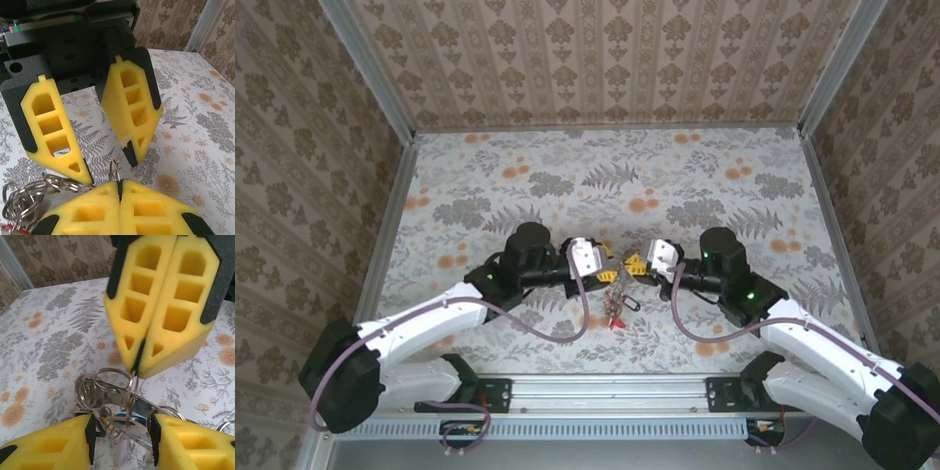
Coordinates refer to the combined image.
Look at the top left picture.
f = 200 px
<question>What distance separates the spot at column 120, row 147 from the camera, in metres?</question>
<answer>That's 0.369 m.</answer>
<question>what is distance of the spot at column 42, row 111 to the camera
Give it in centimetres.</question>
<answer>11.3 cm, roughly.</answer>
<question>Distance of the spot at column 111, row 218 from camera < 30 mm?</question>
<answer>no</answer>
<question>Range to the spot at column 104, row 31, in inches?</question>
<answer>Maybe 4.5 in.</answer>
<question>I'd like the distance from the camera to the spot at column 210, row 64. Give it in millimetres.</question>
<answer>The camera is 787 mm from the spot at column 210, row 64.</answer>
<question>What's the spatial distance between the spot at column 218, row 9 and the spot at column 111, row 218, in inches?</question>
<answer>34.8 in</answer>
